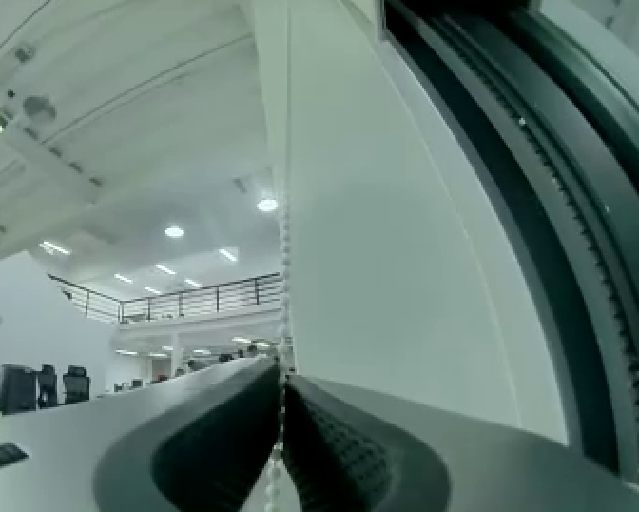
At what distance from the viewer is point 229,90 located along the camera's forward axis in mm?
1486

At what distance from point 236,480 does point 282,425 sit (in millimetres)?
28

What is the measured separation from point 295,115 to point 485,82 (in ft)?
0.86

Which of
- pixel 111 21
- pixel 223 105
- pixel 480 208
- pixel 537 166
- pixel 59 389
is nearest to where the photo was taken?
pixel 537 166

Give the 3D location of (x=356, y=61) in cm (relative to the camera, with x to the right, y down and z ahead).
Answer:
(7.0, -32.0, 41.8)

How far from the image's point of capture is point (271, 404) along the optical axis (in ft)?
0.33

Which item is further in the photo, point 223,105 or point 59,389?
point 59,389

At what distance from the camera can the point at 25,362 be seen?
2.85m

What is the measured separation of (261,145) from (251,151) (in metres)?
0.08

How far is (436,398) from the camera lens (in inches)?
9.66

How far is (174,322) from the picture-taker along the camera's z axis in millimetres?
4216

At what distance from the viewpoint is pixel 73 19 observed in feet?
2.64

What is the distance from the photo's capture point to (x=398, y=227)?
31.2cm

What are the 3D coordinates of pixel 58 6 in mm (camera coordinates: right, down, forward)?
(-1205, -1166, 713)

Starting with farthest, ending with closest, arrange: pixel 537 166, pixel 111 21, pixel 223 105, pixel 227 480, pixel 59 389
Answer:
pixel 59 389 > pixel 223 105 > pixel 111 21 > pixel 537 166 > pixel 227 480

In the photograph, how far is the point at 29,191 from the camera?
176.0 cm

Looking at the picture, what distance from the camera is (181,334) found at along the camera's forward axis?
4.23 meters

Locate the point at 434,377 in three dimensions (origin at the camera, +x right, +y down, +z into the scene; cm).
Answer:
(10.7, 11.2, 25.3)

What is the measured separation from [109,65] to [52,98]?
1.577ft

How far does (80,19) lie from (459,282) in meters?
1.80

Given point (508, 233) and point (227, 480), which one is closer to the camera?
point (227, 480)

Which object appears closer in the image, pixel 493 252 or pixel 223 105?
pixel 493 252

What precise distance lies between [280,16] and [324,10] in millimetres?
117
